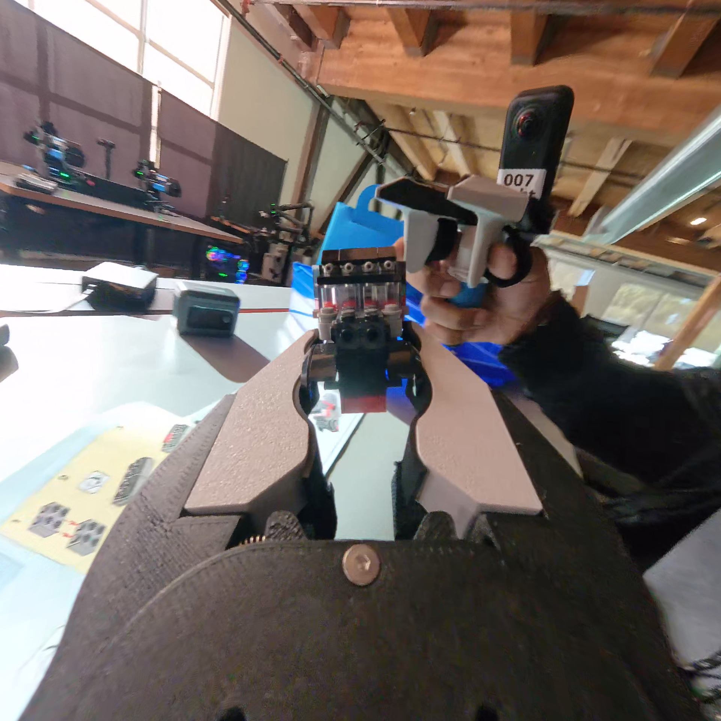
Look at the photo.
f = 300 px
Prompt: Range to point (411, 535)?
Response: Approx. 9 inches

Prompt: What's the camera depth reading for point (340, 494)?
Response: Approx. 9 inches

Prompt: depth of point (720, 694) relative to point (305, 350), how much more
Response: Approx. 3 inches

Prompt: Tell me the distance from the viewpoint to point (342, 16).
Response: Approx. 147 inches

Prompt: How far away does point (649, 10) sit from the point where this was shot?
Response: Approx. 75 inches

Prompt: Estimate the camera's range to point (690, 202).
Response: Approx. 177 inches

